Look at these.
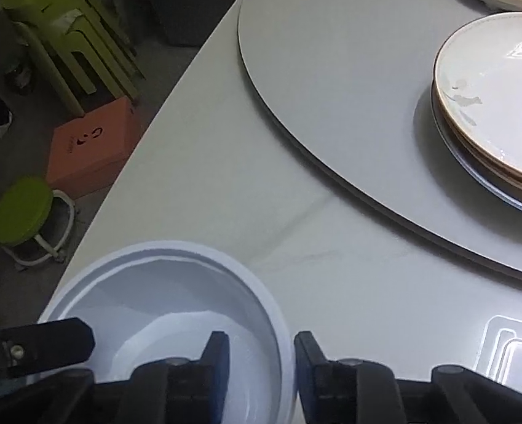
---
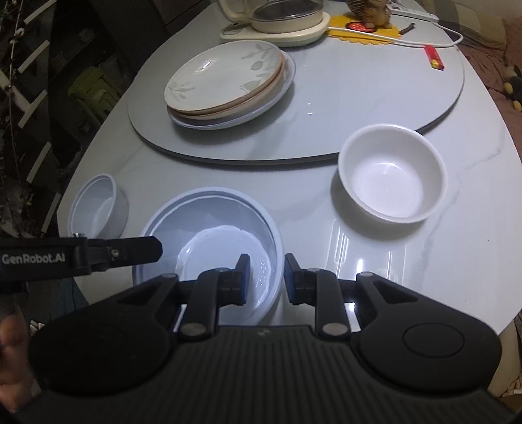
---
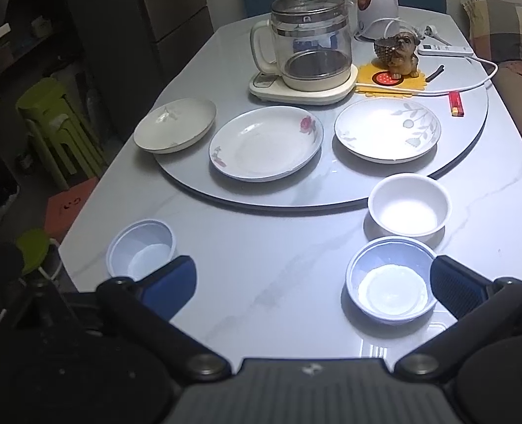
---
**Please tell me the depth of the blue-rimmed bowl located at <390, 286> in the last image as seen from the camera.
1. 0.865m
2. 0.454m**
2.

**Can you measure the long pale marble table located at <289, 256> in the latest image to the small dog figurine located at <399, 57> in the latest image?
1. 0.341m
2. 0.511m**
2.

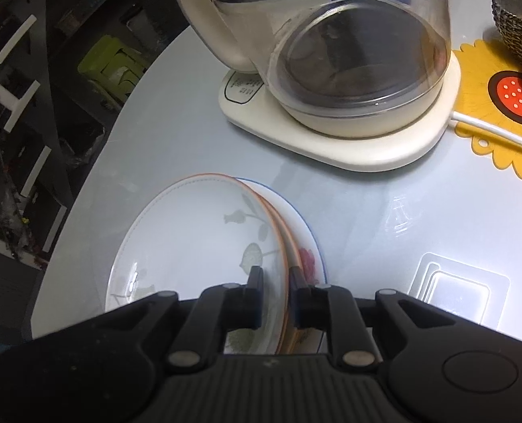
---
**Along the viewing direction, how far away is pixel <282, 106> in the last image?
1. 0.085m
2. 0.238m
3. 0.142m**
2.

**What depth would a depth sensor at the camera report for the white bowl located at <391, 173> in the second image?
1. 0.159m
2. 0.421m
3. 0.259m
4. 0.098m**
3.

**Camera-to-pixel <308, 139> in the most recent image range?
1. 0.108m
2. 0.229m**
2.

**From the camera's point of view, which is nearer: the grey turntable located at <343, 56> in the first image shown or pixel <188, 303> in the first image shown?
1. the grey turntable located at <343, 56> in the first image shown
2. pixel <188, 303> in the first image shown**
2.

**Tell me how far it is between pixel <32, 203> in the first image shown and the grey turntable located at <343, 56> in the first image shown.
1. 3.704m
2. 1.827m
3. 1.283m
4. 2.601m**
3.

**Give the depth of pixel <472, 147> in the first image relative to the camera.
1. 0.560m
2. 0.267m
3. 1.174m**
2.

